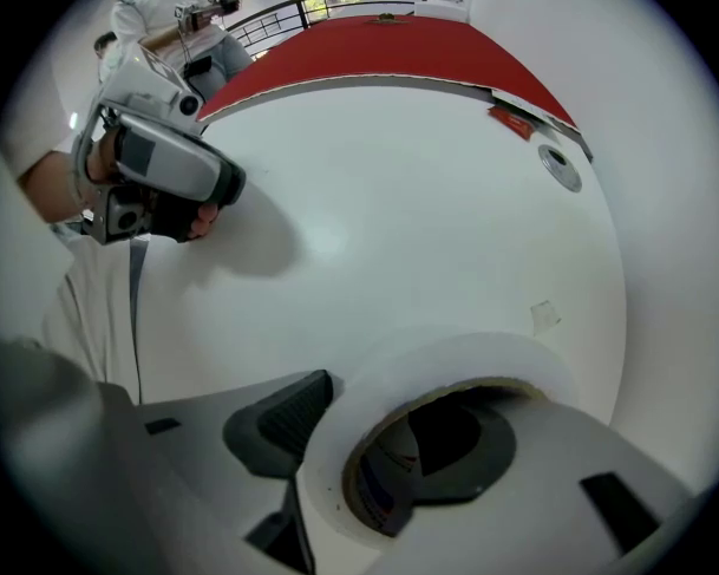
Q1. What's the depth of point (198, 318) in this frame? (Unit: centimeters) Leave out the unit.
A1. 13.0

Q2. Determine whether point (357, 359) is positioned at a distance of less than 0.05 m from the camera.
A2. No.

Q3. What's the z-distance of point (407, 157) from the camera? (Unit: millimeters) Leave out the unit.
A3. 127

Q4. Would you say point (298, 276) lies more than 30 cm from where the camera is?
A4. No.

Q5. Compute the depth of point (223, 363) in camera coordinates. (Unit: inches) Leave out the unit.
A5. 4.8

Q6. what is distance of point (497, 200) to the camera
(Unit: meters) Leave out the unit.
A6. 0.112

